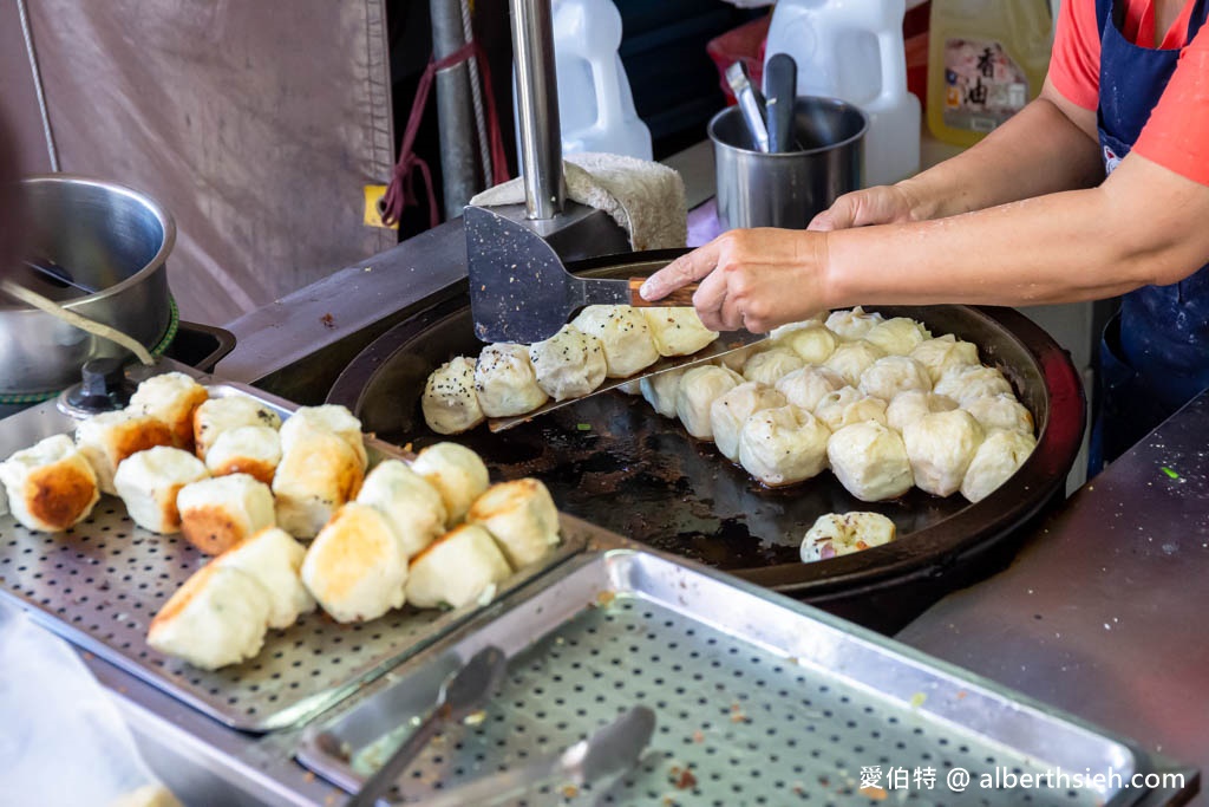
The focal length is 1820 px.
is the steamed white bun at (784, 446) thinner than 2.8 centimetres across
no

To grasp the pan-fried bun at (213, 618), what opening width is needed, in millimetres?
roughly 72 millimetres

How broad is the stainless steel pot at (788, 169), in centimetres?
My estimate is 13.6 centimetres.

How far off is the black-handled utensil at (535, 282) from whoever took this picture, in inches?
Around 55.6 inches.

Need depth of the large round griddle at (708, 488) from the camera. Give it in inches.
Somewhere near 56.6 inches.

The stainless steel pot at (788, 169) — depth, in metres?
It's roughly 1.776 metres from the lens.

